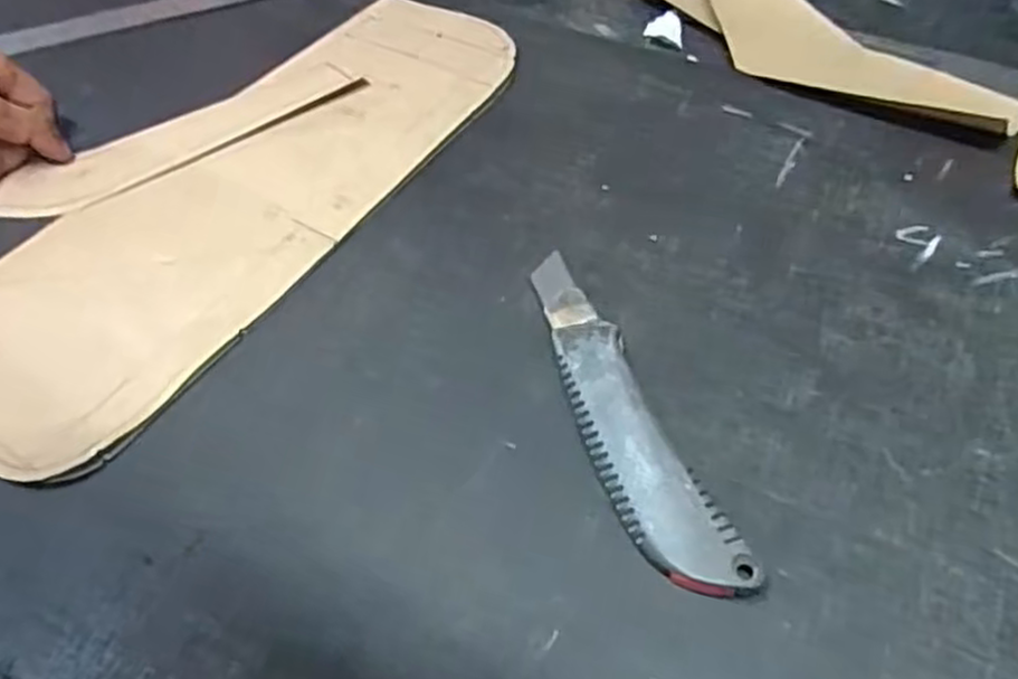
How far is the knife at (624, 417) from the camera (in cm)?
33.0
